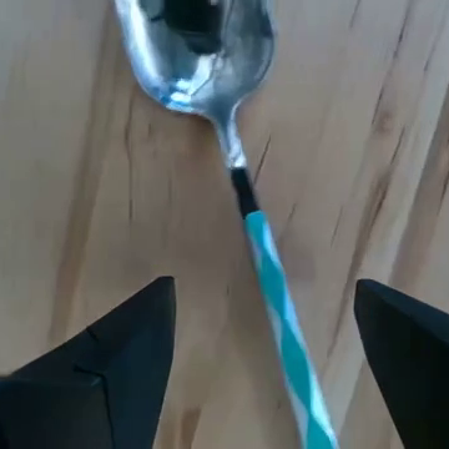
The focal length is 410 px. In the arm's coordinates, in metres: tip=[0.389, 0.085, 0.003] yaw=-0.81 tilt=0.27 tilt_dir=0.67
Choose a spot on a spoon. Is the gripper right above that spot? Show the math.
Spoon: pixel (268, 268)
Where the gripper would land: (278, 293)
Gap right in the image ≈ -0.002 m
Gap up in the image ≈ 0.006 m
Image right, in the arm's axes = (cos(yaw), sin(yaw)) = (cos(-0.81), sin(-0.81)) = (0.689, -0.724)
Image up, in the arm's axes = (-sin(yaw), cos(yaw)) = (0.724, 0.689)
Move = gap right · image right + gap up · image up = -0.002 · (0.689, -0.724) + 0.006 · (0.724, 0.689) = (0.003, 0.006) m
Target = tip + move = (0.389, 0.085) + (0.003, 0.006) = (0.392, 0.091) m
Length of the move = √(0.003² + 0.006²) = 0.007 m
Lined up (within 0.02 m)? 0.007 < 0.02, so yes
